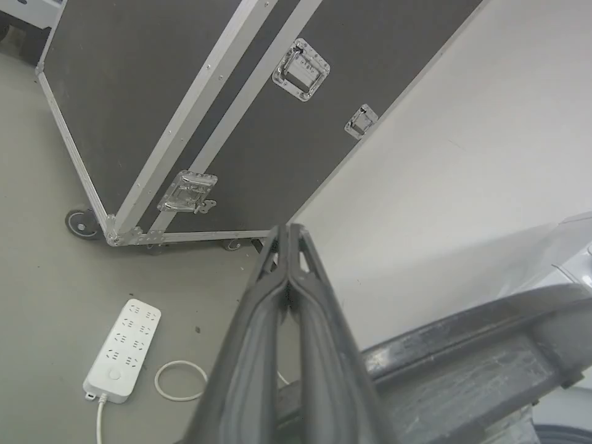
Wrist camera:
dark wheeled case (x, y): (x=207, y=105)
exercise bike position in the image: no exercise bike in view
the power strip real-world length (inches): 10.3
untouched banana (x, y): can't see any untouched banana
